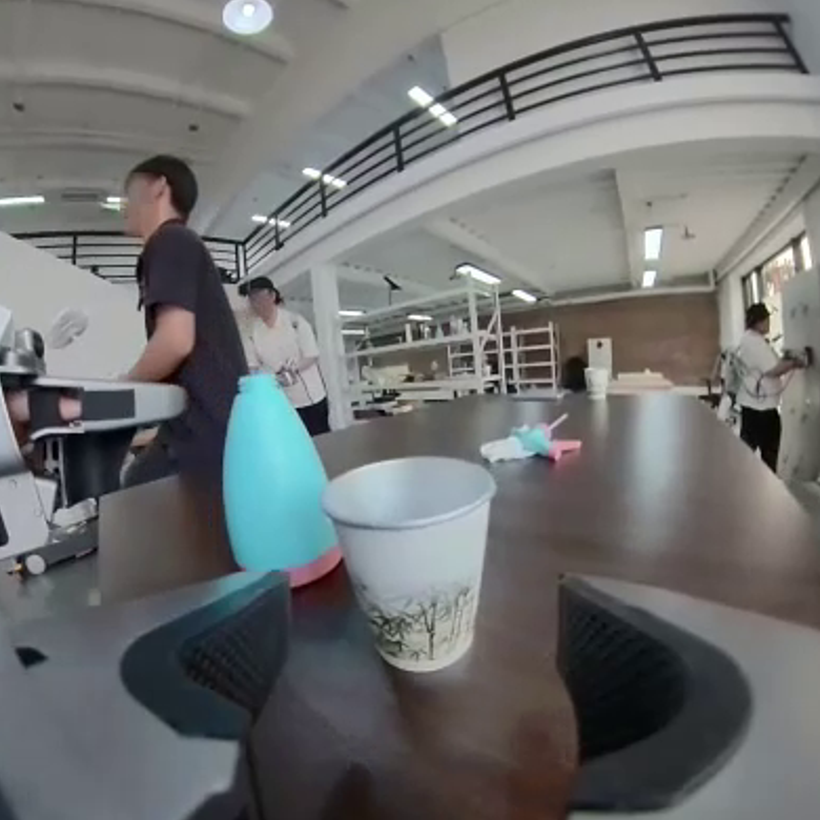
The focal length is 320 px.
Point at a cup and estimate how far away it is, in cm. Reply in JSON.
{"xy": [411, 558], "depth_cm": 11.1}
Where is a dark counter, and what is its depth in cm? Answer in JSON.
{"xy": [667, 490], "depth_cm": 27.1}
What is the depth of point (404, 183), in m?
2.595
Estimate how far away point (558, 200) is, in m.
2.749
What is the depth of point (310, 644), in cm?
14.9
